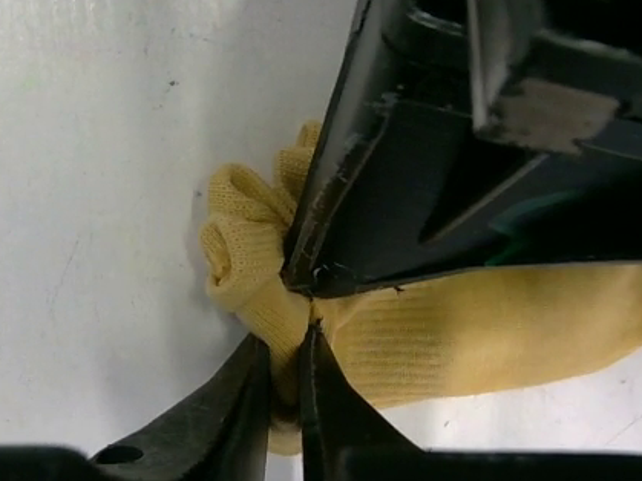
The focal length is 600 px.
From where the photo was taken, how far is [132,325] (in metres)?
0.14

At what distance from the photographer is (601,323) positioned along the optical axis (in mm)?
160

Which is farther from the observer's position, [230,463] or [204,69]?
[204,69]

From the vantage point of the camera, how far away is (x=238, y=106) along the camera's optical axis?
0.14 meters

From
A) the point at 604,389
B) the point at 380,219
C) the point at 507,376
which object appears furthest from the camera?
the point at 604,389

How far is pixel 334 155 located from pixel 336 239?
24mm

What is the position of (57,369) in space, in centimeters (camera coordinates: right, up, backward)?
(-6.2, -3.0, -13.8)

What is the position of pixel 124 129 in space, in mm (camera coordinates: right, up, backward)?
(-42, 24, -130)

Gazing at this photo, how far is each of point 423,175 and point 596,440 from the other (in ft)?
0.48

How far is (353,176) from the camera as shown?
9.5cm

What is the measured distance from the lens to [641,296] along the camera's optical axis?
16.0 centimetres

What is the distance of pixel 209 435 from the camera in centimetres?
8.2

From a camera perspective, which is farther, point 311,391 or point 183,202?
point 183,202

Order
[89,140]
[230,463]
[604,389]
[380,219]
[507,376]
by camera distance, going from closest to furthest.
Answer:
[230,463] → [380,219] → [89,140] → [507,376] → [604,389]

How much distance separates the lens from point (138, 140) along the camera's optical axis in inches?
5.18

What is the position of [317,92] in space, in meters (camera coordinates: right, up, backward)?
(-0.001, 0.034, -0.141)

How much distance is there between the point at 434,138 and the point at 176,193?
0.237 ft

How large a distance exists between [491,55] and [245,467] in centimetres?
7.8

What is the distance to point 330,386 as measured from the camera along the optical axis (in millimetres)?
104

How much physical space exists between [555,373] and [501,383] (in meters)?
0.02

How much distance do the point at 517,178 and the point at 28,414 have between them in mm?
121

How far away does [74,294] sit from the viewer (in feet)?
0.44
